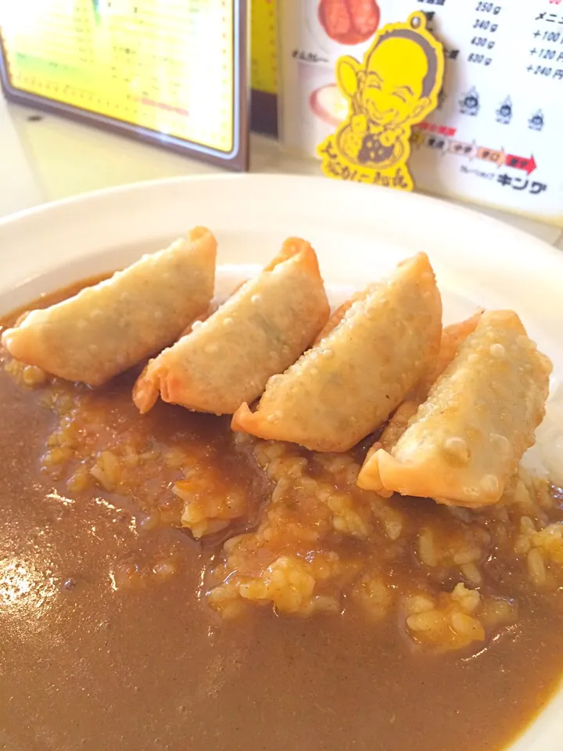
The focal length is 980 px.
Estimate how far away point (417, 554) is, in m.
0.290
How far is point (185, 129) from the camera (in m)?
0.434
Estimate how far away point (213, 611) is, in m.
0.283
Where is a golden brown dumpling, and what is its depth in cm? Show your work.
Location: (356, 366)
Edge pixels: (271, 438), (437, 289)
Size in the image = √((437 - 271)² + (438 - 289)²) = 223 px
Physical size ≈ 7.0 cm
Distance = focal length × physical size / size in the image = 980 × 7.0 / 223 = 30.8 cm
